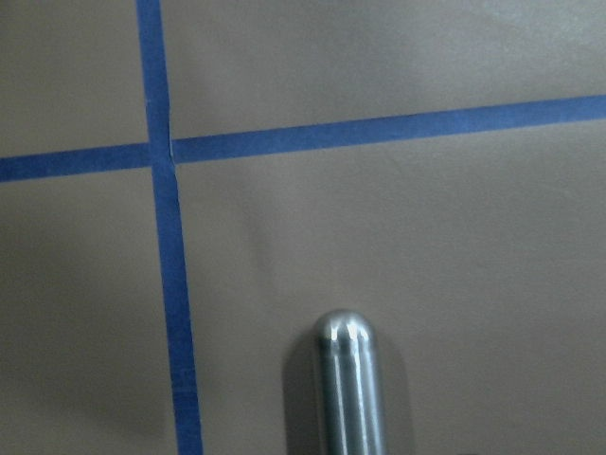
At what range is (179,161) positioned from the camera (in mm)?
176

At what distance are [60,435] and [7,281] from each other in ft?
0.210

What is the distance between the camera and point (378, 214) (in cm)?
17.4

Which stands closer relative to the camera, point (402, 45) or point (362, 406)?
point (362, 406)

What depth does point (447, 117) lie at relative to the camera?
0.577 ft

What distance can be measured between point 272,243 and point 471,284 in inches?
3.14

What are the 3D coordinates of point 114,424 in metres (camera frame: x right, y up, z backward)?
(-0.074, -0.075, -0.171)

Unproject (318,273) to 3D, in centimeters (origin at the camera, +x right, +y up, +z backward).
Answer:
(0.6, -1.7, -17.3)

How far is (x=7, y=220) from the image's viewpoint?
175 millimetres

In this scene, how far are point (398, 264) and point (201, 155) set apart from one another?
89mm

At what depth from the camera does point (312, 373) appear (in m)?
0.171

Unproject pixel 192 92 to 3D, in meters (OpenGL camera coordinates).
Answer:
(-0.044, 0.055, -0.177)

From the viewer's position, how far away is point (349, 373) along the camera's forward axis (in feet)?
0.509

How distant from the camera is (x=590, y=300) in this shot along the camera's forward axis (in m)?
0.172

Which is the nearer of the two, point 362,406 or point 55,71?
point 362,406

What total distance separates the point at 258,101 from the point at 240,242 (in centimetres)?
5.6

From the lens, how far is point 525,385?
17.1 cm

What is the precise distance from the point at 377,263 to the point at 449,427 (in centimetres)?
6.9

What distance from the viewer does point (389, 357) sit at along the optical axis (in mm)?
171

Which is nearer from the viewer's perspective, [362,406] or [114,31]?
[362,406]

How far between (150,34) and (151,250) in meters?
0.087
